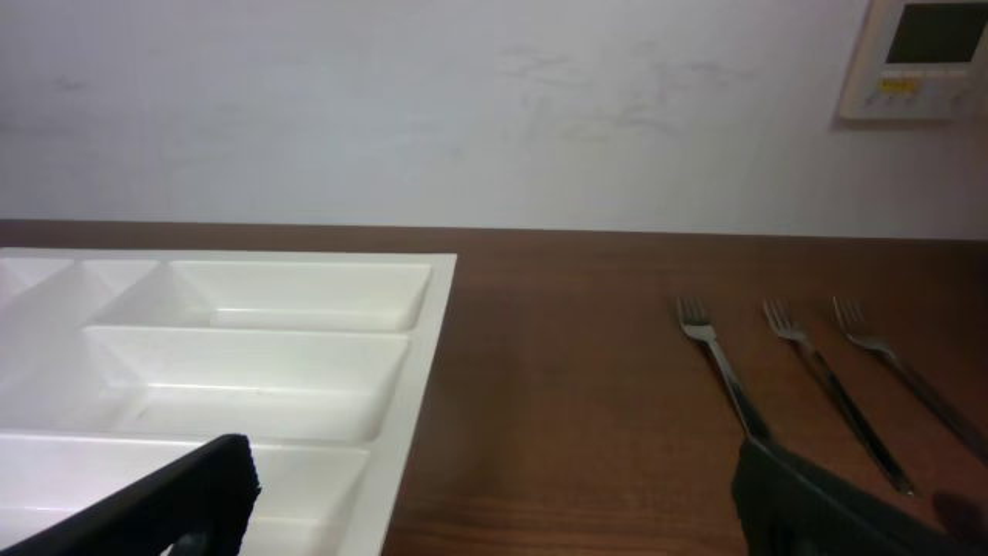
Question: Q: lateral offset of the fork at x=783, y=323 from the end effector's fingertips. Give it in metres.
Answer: 0.256m to the right

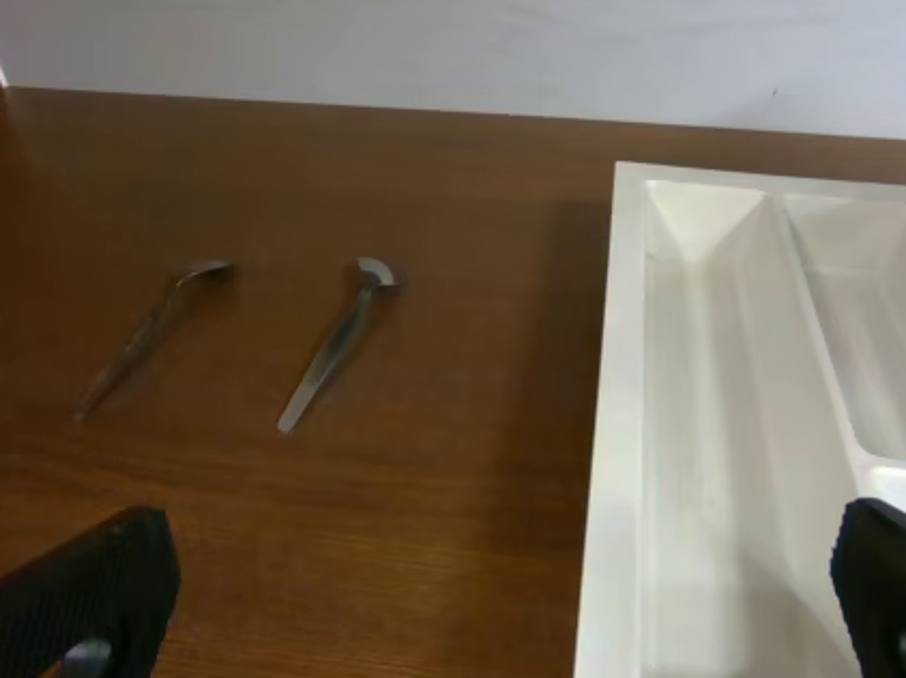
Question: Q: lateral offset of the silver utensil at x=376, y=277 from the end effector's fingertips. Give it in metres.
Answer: 0.080m to the left

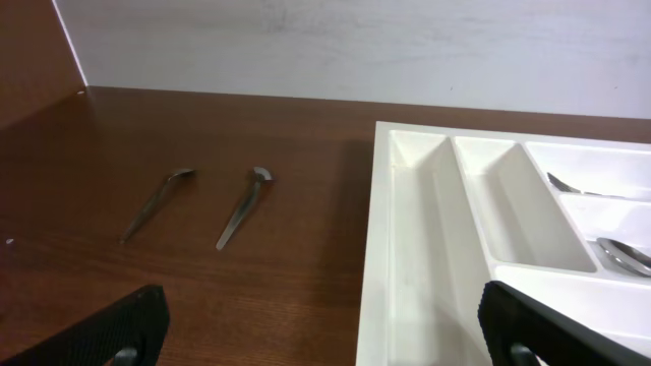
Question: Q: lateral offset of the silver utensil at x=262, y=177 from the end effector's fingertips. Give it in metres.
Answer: 0.080m to the left

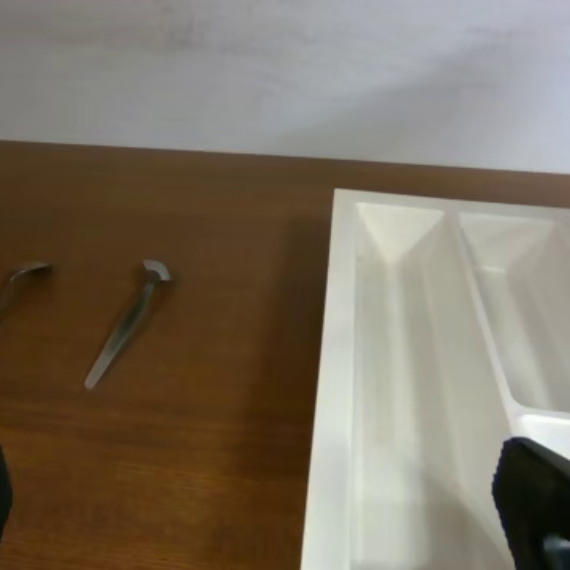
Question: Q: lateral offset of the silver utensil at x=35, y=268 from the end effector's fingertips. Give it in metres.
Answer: 0.181m to the left

